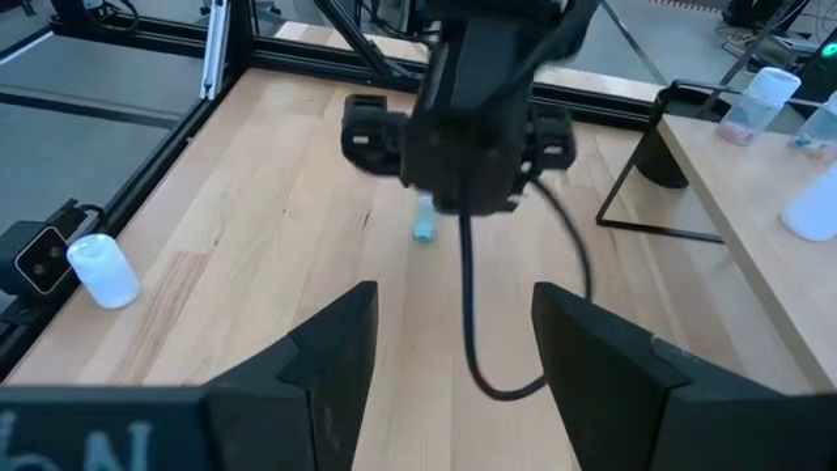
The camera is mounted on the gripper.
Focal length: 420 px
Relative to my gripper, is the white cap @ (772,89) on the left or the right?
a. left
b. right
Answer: b.
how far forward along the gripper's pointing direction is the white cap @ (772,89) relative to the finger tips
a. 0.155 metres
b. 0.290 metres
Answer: b.
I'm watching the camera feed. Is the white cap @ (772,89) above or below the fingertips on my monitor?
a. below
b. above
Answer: b.
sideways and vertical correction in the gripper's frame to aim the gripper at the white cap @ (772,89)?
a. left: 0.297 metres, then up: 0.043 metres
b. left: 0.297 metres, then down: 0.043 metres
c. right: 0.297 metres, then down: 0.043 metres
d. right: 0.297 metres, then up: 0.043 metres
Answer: d.
